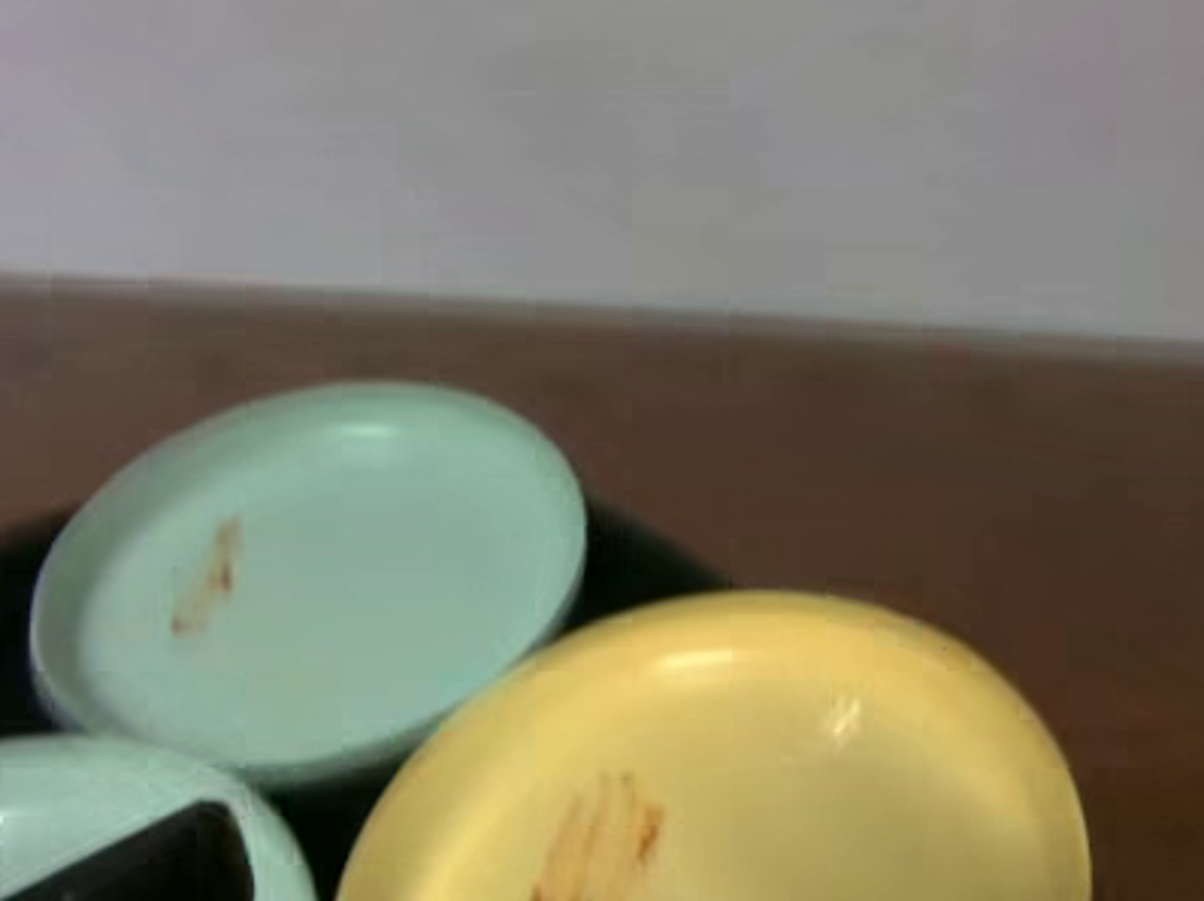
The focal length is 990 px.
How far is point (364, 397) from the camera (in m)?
0.442
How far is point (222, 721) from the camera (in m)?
0.339
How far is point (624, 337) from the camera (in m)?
0.641
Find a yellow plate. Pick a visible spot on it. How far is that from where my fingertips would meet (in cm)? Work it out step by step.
Where the fingertips would meet: at (718, 894), depth ≈ 9.5 cm
Yellow plate: at (718, 869), depth ≈ 27.6 cm
Ahead = object depth - fingertip depth = 27.6 - 9.5 = 18.1 cm
Right of the fingertips ≈ 0.0 cm
Down from the fingertips ≈ 5.9 cm
Distance = √(ahead² + right² + down²) = √(18.1² + 0.0² + 5.9²) = 19.0 cm
